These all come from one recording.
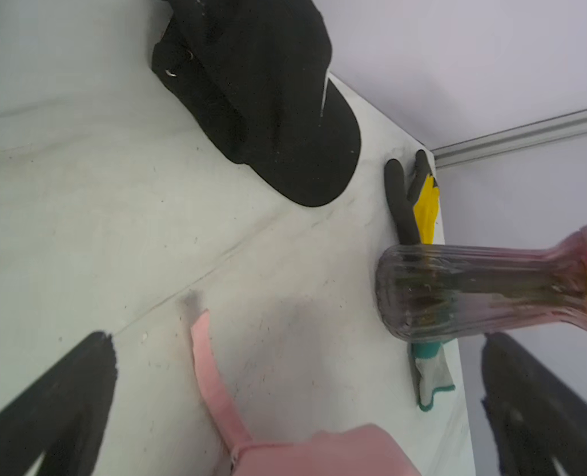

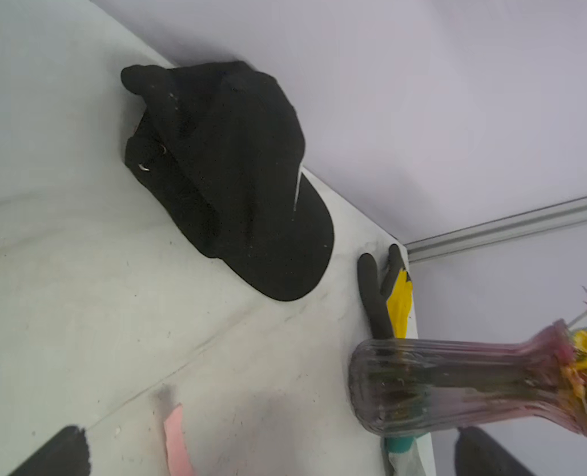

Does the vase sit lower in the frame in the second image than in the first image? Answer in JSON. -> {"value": "yes"}
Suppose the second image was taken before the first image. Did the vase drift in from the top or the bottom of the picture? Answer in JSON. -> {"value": "the bottom"}
